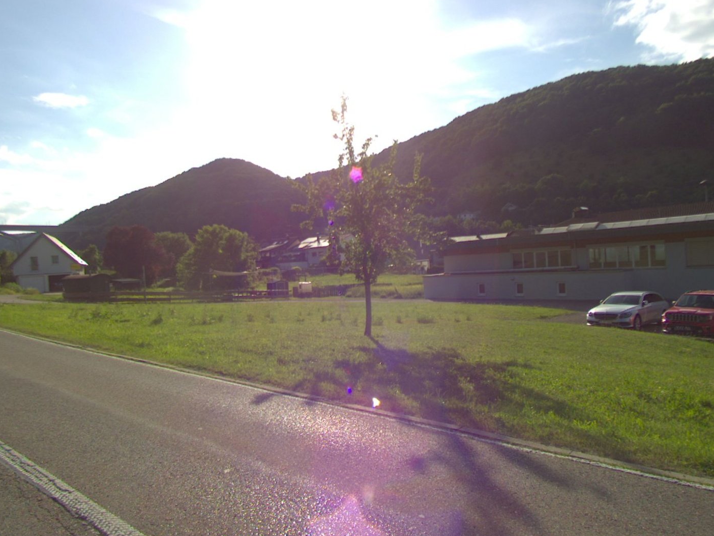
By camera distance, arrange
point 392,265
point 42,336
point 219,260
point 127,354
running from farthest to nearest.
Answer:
point 219,260
point 392,265
point 42,336
point 127,354

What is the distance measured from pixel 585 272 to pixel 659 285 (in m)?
4.78

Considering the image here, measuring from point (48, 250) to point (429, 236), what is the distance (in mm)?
75326

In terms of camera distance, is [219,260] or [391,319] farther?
[219,260]

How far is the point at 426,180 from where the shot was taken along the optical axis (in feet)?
47.0

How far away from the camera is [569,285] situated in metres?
36.2

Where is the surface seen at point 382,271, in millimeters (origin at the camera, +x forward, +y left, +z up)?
(14103, -683, -76)

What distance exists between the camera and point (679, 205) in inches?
2192

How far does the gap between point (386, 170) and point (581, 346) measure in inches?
276

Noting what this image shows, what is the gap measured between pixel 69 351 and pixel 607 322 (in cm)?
1957

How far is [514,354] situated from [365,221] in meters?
5.10

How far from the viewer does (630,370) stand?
403 inches

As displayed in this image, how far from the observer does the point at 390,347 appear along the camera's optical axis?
1227 centimetres

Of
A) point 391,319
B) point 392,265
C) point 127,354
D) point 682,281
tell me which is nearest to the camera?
point 127,354

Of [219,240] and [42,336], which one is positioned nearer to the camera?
[42,336]

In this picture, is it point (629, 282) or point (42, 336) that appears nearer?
point (42, 336)

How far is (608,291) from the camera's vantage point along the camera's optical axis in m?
34.5

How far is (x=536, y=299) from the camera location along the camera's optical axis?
37.8m

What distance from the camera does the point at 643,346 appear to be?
49.1 feet

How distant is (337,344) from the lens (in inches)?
477

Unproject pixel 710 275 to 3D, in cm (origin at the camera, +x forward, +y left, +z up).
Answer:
(3162, -2119, -45)

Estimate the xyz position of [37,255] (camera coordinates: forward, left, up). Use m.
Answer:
(72.93, 47.34, 1.84)

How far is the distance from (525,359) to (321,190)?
25.0 ft
